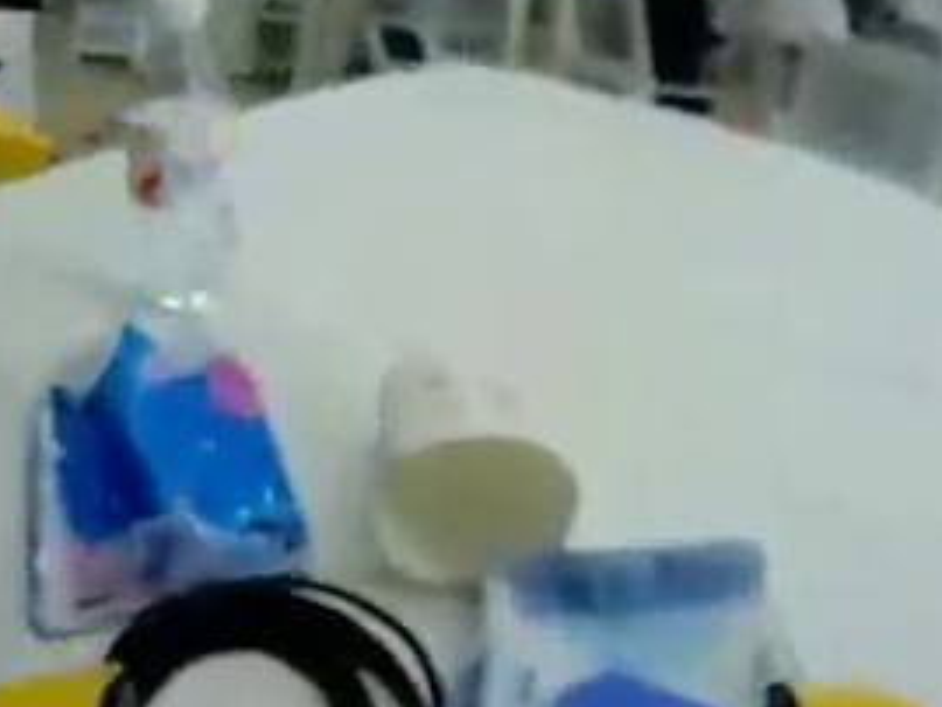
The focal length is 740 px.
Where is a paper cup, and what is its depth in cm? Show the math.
Position in the image: (467, 495)
Edges: (467, 582), (484, 383)
Apparent size = √((484 − 467)² + (582 − 383)²) = 200 px
Real size ≈ 7.2 cm
Distance = focal length × real size ÷ apparent size = 740 × 7.2 ÷ 200 = 26.6 cm
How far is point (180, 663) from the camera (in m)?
0.218
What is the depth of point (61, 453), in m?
0.288
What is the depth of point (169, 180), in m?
0.364
